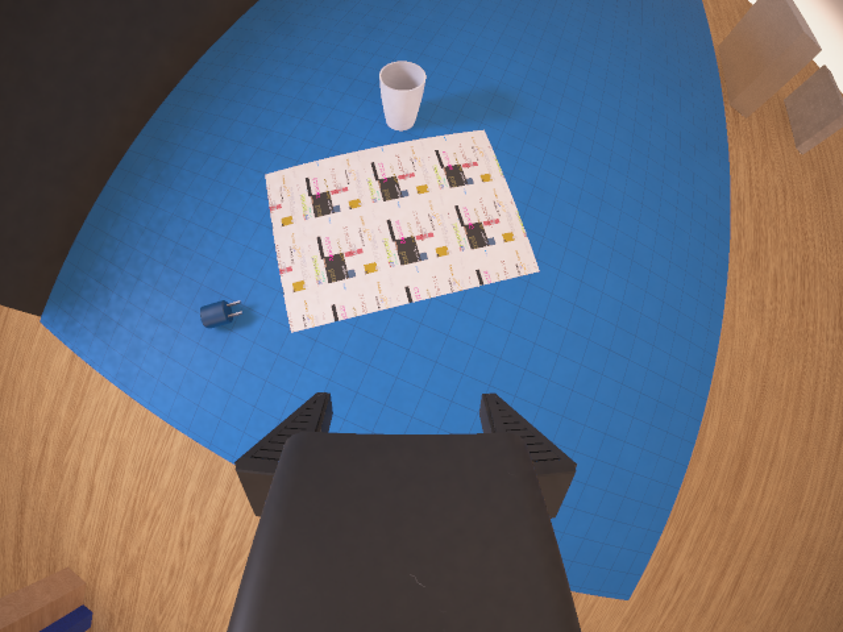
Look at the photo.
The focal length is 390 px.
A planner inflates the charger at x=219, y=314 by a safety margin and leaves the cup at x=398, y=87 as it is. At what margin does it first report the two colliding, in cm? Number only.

28.9

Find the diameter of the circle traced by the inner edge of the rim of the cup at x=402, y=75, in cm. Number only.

5.1

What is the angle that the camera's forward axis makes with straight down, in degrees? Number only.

12

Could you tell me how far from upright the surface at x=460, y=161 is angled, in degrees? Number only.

90

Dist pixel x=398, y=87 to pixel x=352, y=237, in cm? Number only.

20.9

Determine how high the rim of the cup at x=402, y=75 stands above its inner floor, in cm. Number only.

8.2

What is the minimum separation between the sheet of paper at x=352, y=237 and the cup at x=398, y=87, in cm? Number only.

1.9

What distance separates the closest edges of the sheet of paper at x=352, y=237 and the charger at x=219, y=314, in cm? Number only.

4.9

